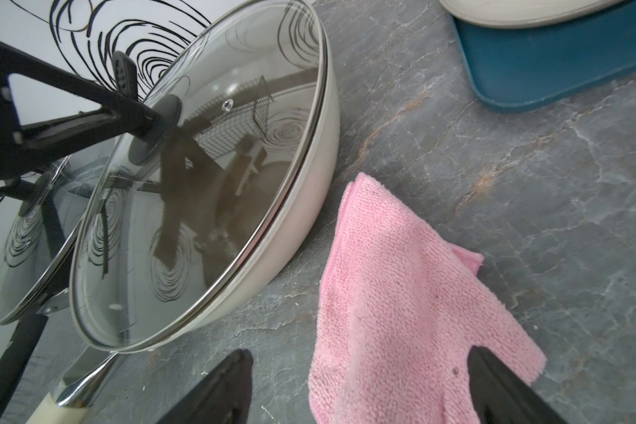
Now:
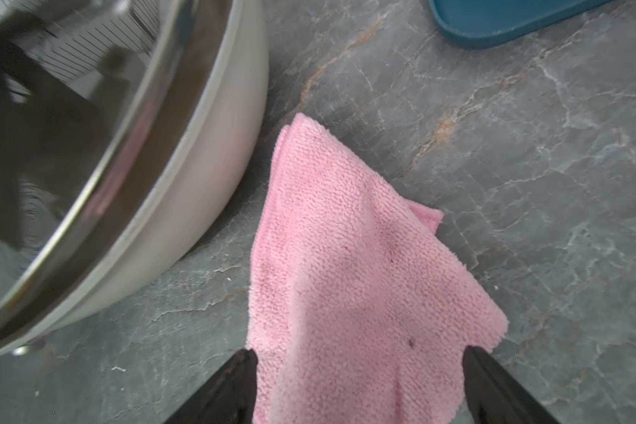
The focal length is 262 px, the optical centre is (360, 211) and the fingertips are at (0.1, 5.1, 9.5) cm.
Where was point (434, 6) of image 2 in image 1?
[473, 81]
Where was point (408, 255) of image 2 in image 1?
[451, 292]
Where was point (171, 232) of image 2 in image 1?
[266, 265]
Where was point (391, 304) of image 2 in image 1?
[437, 335]
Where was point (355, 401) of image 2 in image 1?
[405, 416]
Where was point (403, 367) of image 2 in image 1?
[448, 393]
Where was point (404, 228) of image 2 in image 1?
[448, 269]
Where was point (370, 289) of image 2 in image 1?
[419, 320]
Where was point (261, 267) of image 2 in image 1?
[328, 295]
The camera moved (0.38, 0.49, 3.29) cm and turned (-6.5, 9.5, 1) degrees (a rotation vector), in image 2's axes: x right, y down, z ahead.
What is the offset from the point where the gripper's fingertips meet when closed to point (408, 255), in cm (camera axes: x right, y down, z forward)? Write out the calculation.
Match in image 1: (451, 292)
Lens distortion: small
Without the rotation = (451, 292) rotated by (6.5, -9.5, -1) degrees = (404, 257)
Shift in x = 404 - 408 = -4 px, too small to triangulate
Depth by eye ≈ 13.2 cm
Right of the camera = (x - centre x) * depth / focal length = (408 - 360) * 13.2 / 262 = 2.4 cm
Down from the camera = (y - centre y) * depth / focal length = (255 - 211) * 13.2 / 262 = 2.2 cm
Offset = (right, down, depth) - fingertips = (2.4, 2.2, 13.2) - (0.1, 5.1, 9.5) = (2.3, -2.9, 3.7) cm
Between the fingers? no
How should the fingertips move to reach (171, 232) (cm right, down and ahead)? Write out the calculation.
Match in image 1: (266, 265)
Lens distortion: small
Without the rotation = (266, 265) rotated by (6.5, -9.5, -1) degrees = (216, 240)
Shift in x = 216 - 171 = 45 px
Pixels from centre = 216 - 360 = -144 px
Depth = (focal length * move right - pixels from centre * move ahead) / shift = (262 * 0.38 - (-144) * 3.29) / 45 = (99.56 - (-473.76)) / 45 = 573.32 / 45 = 12.7 cm
Right of the camera = (x - centre x) * depth / focal length = (171 - 360) * 12.7 / 262 = -9.2 cm
Down from the camera = (y - centre y) * depth / focal length = (232 - 211) * 12.7 / 262 = 1.0 cm
Offset = (right, down, depth) - fingertips = (-9.2, 1.0, 12.7) - (0.1, 5.1, 9.5) = (-9.3, -4.1, 3.2) cm
Between the fingers? no
